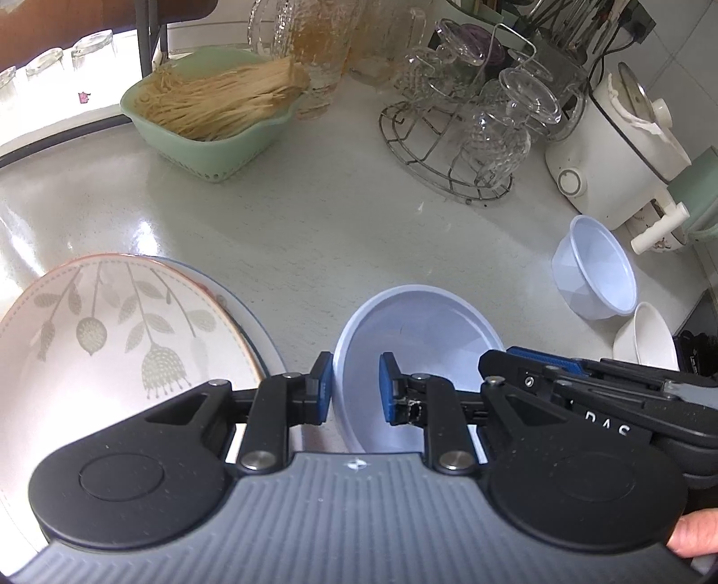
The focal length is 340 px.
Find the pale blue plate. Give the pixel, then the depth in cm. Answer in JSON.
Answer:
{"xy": [418, 342], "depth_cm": 20.3}

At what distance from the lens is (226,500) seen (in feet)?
0.152

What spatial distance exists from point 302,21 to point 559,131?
1.158 feet

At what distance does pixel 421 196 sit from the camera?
0.306m

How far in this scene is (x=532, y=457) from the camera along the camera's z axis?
56mm

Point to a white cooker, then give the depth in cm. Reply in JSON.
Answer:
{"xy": [615, 148], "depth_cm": 29.4}

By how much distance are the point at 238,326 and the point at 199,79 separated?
205mm

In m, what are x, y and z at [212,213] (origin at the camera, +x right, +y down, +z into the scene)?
(-0.113, -0.054, 0.239)

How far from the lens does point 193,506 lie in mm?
43

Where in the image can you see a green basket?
[211,135]

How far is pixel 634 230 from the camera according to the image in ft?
1.363

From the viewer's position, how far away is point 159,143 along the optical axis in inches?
8.15

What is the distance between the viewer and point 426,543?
39 millimetres

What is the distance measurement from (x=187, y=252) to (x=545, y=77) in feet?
1.287

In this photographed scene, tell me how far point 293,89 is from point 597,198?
0.390 metres

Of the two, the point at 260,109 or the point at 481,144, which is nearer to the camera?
the point at 260,109

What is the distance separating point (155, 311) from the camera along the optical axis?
16.3 cm

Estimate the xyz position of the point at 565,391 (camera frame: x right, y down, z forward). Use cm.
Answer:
(8.4, 4.4, 11.3)

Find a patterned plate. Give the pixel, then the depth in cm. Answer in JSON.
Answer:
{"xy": [112, 342], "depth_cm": 15.5}

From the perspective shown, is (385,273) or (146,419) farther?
(385,273)

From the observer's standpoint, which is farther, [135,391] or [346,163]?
[346,163]
